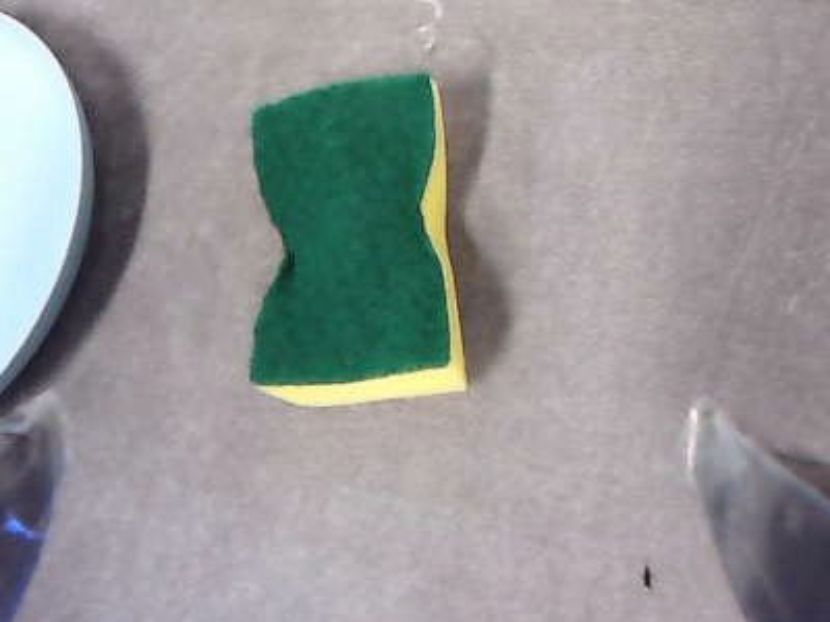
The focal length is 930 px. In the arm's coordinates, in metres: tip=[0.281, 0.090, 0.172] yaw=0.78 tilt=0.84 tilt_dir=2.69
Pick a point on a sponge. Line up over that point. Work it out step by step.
Sponge: pixel (357, 322)
Spot straight below the gripper: (567, 543)
Gap right in the picture ≈ -0.053 m
Gap up in the picture ≈ 0.061 m
Picture right, in the arm's axes = (cos(yaw), sin(yaw)) = (cos(0.78), sin(0.78)) = (0.711, 0.703)
Picture up, in the arm's axes = (-sin(yaw), cos(yaw)) = (-0.703, 0.711)
Move = gap right * picture right + gap up * picture up = -0.053 * (0.711, 0.703) + 0.061 * (-0.703, 0.711) = (-0.081, 0.006) m
Target = tip + move = (0.281, 0.090) + (-0.081, 0.006) = (0.200, 0.096) m
Length of the move = sqrt((-0.081)^2 + 0.006^2) = 0.081 m
Lined up before moving (within 0.02 m)? 0.081 >= 0.02, so no
